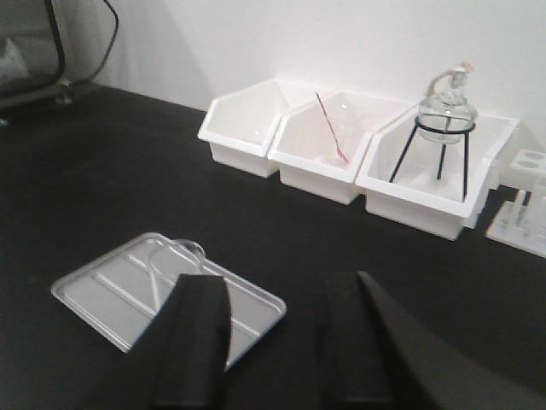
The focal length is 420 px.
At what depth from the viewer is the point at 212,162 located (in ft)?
2.584

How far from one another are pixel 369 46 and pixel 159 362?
0.746 meters

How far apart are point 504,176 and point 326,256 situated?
0.349 m

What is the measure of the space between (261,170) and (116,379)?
0.656 metres

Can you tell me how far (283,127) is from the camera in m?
0.682

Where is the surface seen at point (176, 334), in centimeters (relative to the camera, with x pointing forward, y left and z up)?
(8.5, 1.9, -2.9)

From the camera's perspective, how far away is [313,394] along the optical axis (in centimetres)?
37.7

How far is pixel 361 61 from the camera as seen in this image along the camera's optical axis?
2.506 feet

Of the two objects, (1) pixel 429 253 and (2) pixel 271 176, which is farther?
(2) pixel 271 176

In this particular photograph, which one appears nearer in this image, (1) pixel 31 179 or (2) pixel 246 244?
(2) pixel 246 244

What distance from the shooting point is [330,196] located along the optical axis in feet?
2.181

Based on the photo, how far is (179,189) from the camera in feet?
2.300

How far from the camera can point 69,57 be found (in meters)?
1.125

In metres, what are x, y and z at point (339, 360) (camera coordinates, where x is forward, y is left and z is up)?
(0.081, -0.013, -0.032)

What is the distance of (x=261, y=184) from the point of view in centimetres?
71.4

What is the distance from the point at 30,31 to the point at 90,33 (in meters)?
0.176

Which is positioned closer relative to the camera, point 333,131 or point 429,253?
point 429,253

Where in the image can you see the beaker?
(171, 260)
